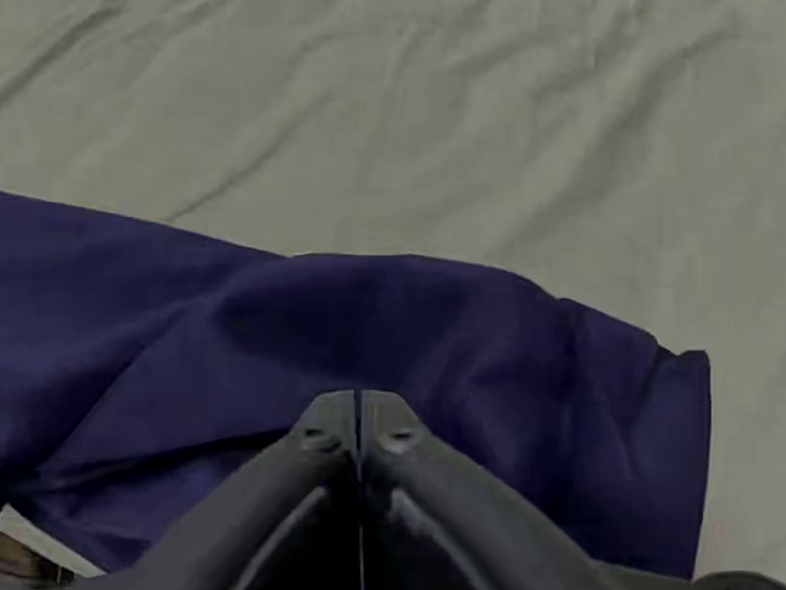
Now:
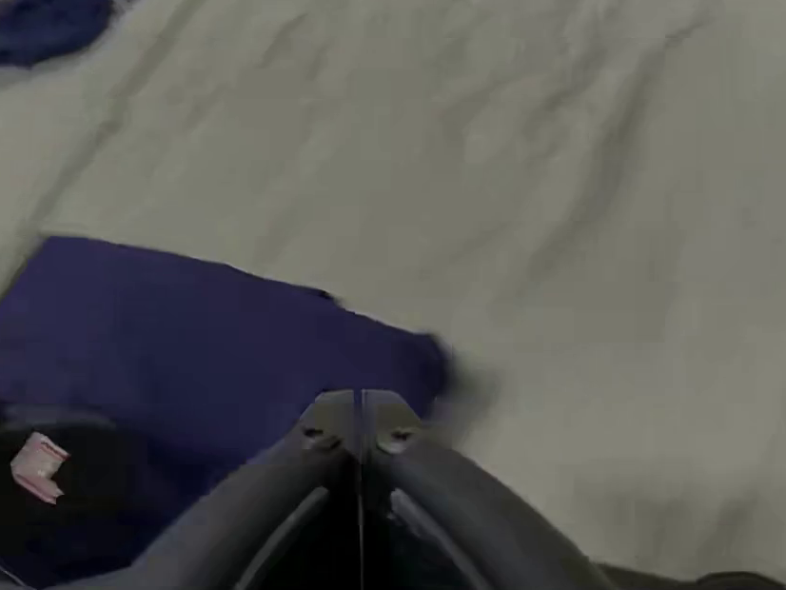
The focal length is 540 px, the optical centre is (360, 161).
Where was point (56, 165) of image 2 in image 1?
[38, 46]
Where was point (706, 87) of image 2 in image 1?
[718, 101]
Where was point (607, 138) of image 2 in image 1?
[614, 127]
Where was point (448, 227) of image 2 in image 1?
[440, 181]
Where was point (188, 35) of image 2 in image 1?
out of view
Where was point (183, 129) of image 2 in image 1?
[178, 32]
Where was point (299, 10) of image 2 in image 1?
out of view
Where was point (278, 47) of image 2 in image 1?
out of view
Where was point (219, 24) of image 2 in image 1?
out of view
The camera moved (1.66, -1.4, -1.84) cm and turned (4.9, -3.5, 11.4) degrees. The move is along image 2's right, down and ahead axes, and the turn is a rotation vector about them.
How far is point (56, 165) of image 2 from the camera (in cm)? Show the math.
Same point in image 1: (38, 46)
Lens distortion: too large to triangulate
Depth ≈ 50.0 cm
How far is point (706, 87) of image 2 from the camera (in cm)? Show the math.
Same point in image 1: (718, 101)
Lens distortion: too large to triangulate
Depth ≈ 37.0 cm
